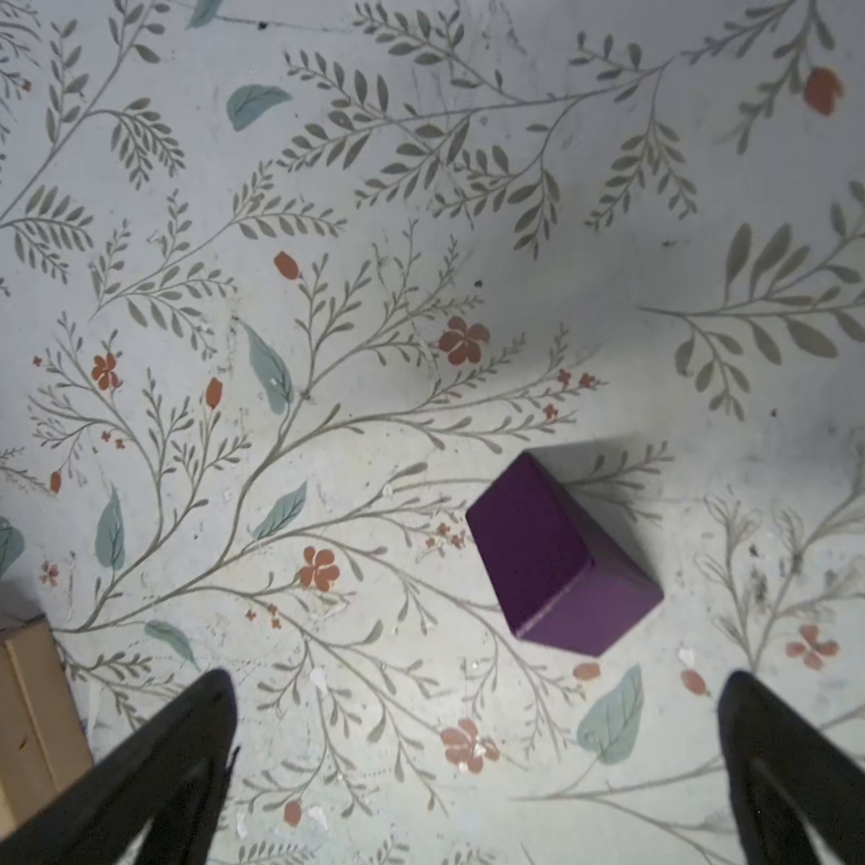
In Hebrew reading order, which of the tower located at (11, 696) or the purple block located at (559, 558) would be read last? -> the tower
A list of the two items meant to run from left to right was accidentally written right to left. Which item heads that mistaken list, the tower located at (11, 696) or the purple block located at (559, 558)? -> the purple block
If the camera faces along -z, as in OpenGL, which would have the larger z coordinate, the purple block located at (559, 558) or the tower located at (11, 696)? -> the purple block
With only the camera's flash lighting them and equally reflective surfaces, which should I tell someone will look dimmer, the tower located at (11, 696) or the purple block located at (559, 558)? -> the tower
